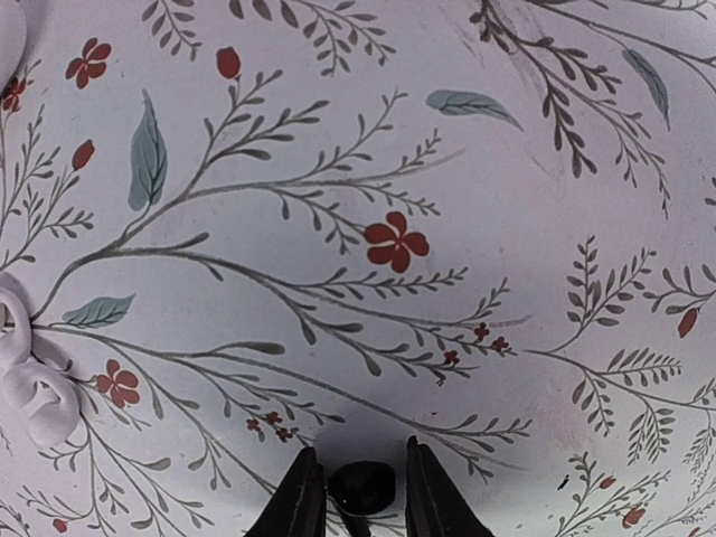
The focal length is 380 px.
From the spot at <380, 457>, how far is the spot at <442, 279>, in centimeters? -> 5.1
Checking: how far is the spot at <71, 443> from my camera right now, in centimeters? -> 9.4
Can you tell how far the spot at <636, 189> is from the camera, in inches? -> 3.5
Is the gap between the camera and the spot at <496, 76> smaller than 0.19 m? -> yes
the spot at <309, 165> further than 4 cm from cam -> yes
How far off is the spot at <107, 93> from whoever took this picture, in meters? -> 0.084
